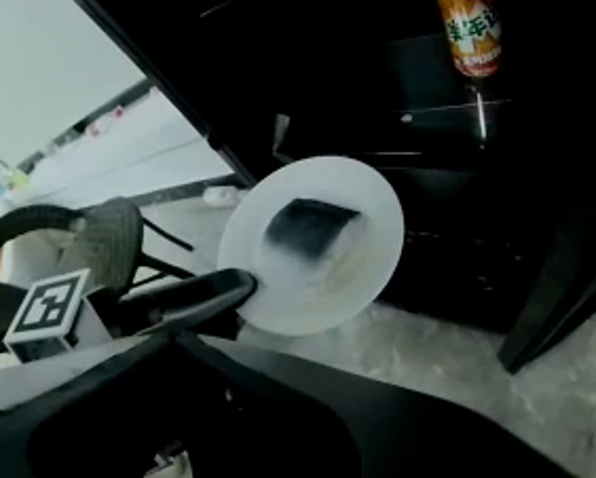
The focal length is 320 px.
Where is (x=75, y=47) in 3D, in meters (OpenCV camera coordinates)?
(-0.668, -0.610, 0.721)

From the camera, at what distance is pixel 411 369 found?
648 millimetres

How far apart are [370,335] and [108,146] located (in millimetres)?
1041

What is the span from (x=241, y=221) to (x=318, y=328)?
11.4 centimetres

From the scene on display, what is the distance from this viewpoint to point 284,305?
0.245m

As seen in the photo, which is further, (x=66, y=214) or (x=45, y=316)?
(x=66, y=214)

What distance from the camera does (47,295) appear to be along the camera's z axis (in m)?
0.199

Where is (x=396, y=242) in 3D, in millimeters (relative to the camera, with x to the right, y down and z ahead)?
(65, 3, 226)

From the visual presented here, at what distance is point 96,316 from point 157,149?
2.978 feet

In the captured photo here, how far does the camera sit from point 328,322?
0.758 feet

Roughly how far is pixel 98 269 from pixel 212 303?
53.3 cm

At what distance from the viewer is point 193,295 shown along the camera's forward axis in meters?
0.225

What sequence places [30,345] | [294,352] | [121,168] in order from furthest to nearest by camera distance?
1. [121,168]
2. [294,352]
3. [30,345]

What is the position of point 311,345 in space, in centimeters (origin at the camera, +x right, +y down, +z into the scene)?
(3.7, 24.0, 75.3)

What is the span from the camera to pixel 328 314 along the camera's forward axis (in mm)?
233

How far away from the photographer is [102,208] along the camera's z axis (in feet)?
2.434

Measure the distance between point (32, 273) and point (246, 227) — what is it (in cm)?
148.0

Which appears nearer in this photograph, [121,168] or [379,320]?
[379,320]

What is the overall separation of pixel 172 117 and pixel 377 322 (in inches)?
29.89

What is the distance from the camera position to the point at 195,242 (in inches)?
43.05

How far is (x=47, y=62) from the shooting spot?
766mm

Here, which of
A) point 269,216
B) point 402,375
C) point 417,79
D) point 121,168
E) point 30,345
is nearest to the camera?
point 30,345

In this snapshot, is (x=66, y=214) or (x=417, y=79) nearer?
(x=417, y=79)
